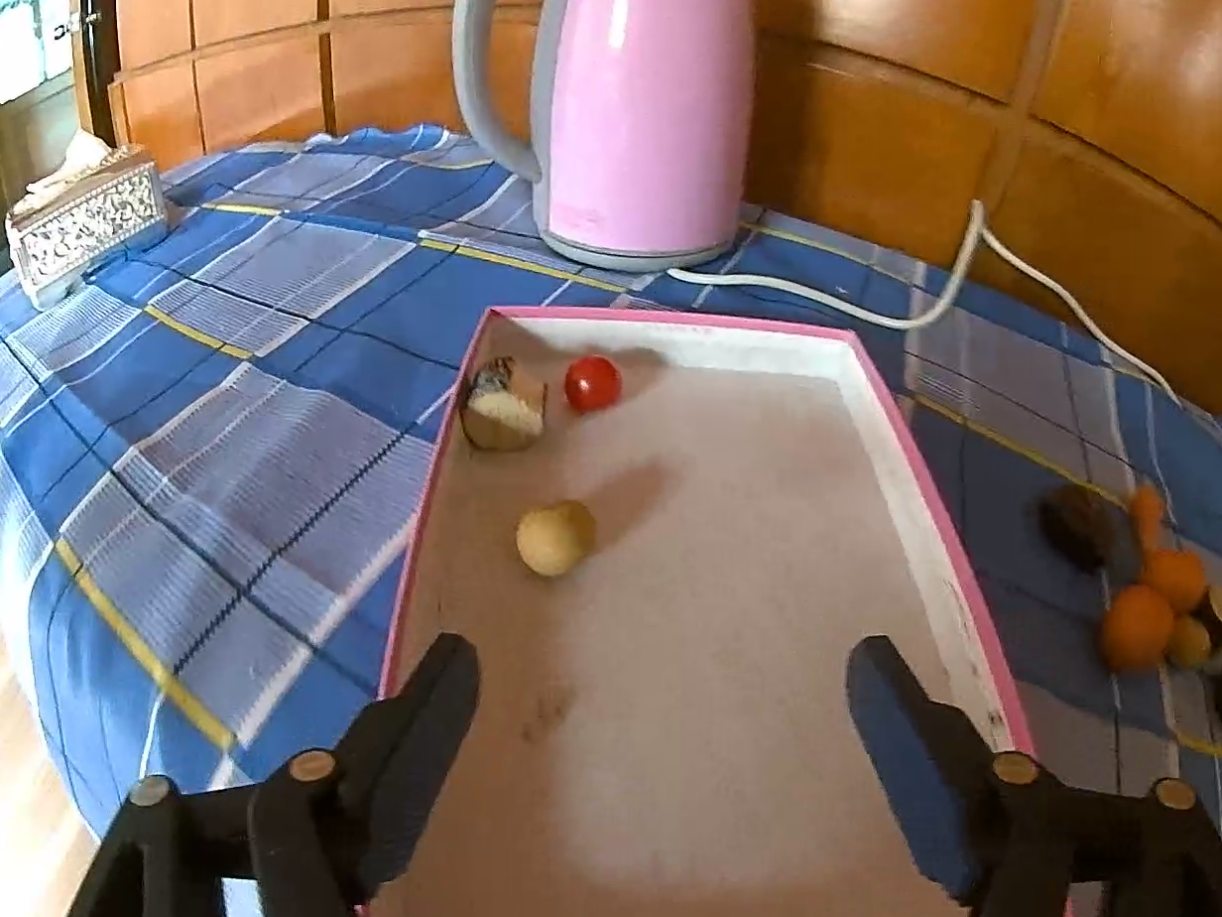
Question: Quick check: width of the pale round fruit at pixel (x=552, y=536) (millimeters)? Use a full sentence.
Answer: For the pale round fruit at pixel (x=552, y=536), the width is 27 millimeters.

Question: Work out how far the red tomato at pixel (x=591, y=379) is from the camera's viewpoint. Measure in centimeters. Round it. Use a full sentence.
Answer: The range from the camera to the red tomato at pixel (x=591, y=379) is 26 centimeters.

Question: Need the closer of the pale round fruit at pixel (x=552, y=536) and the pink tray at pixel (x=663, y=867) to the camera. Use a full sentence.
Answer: Comparing the pale round fruit at pixel (x=552, y=536) with the pink tray at pixel (x=663, y=867), the nearer to the camera is the pink tray.

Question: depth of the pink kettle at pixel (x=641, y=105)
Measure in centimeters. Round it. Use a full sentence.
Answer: The distance between the lens and the pink kettle at pixel (x=641, y=105) is 30 centimeters.

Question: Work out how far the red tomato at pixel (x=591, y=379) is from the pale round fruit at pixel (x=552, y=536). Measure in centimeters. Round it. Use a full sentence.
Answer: The direct distance between the red tomato at pixel (x=591, y=379) and the pale round fruit at pixel (x=552, y=536) works out to 9 centimeters.

